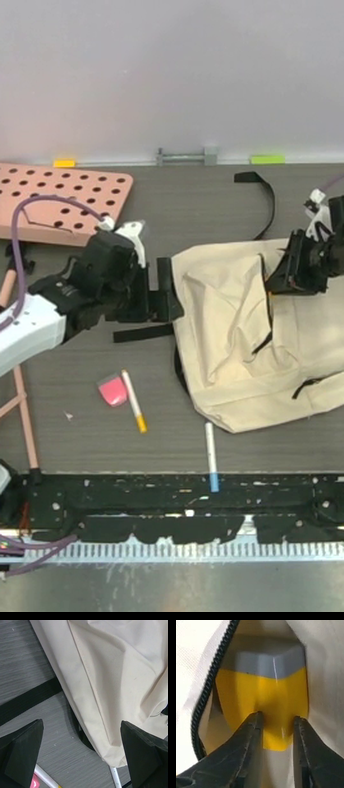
the surface at (208,735) distance from lens = 152 mm
distance from camera to the grey cap @ (261,662) = 129 mm
camera-to-surface at (241,695) distance = 146 mm
the surface at (211,658) distance from viewpoint = 126 mm
depth of the surface at (242,633) = 144 mm
depth reading for the surface at (196,750) = 138 mm
